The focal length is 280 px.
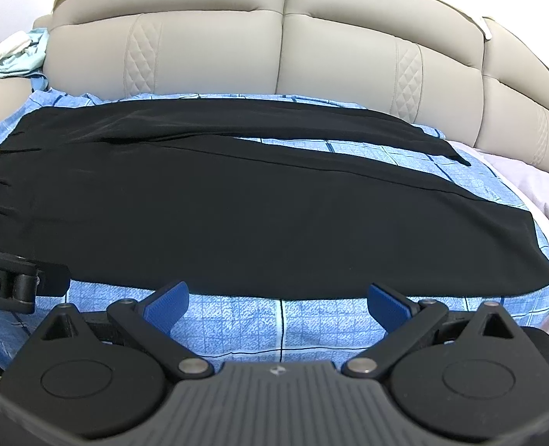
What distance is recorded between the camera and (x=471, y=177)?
45.9cm

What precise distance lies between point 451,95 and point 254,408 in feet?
3.114

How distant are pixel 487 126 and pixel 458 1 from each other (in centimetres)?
45.0

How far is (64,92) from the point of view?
58.0cm

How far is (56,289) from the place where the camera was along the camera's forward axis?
0.475ft

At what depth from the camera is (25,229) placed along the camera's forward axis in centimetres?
25.7

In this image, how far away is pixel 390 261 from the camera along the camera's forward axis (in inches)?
11.80

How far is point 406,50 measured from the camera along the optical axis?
649 mm

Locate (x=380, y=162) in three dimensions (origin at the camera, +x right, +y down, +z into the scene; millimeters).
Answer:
(161, -91, 411)

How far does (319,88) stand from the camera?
67.5 centimetres

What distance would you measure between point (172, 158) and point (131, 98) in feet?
1.236

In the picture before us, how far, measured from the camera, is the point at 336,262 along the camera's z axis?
0.967 ft

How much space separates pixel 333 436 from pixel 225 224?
280 millimetres

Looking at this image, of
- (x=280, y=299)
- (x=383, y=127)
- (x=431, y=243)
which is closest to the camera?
(x=280, y=299)

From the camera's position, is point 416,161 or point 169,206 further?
point 416,161

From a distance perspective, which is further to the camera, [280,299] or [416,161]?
[416,161]

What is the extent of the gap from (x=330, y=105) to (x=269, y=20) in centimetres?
28.3

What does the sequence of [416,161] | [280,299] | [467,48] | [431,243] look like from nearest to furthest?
[280,299] < [431,243] < [416,161] < [467,48]

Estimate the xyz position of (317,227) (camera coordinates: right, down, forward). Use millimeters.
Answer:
(48, 5, 321)

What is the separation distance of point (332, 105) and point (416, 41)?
370 mm

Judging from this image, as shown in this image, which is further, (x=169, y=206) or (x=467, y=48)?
(x=467, y=48)

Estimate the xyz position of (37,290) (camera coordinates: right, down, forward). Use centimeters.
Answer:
(-13.8, 4.1, 12.3)

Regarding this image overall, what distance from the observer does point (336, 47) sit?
636 millimetres
